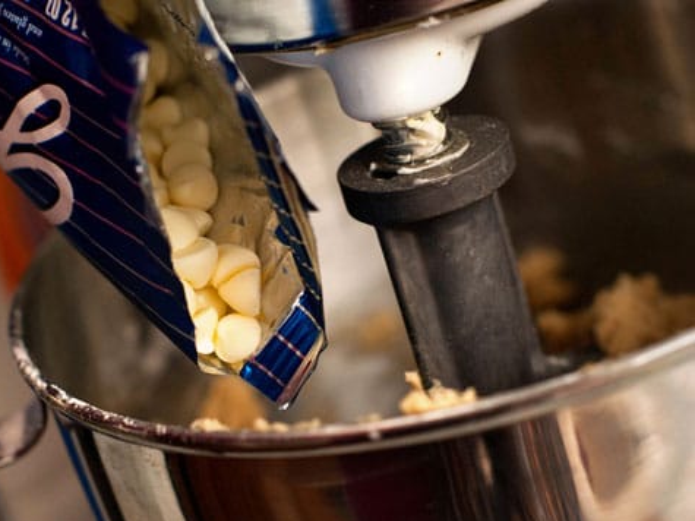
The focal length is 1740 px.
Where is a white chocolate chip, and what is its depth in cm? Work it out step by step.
Location: (196, 262)
Edges: (188, 280), (207, 237)
Size in pixels = sqrt((207 - 188)^2 + (280 - 237)^2) = 47 px
Physical size ≈ 1.0 cm
Depth = focal length * physical size / size in pixels = 1740 * 1.0 / 47 = 37.0 cm
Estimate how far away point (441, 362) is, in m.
0.403
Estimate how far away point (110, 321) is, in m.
0.494
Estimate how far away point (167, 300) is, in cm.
36.9
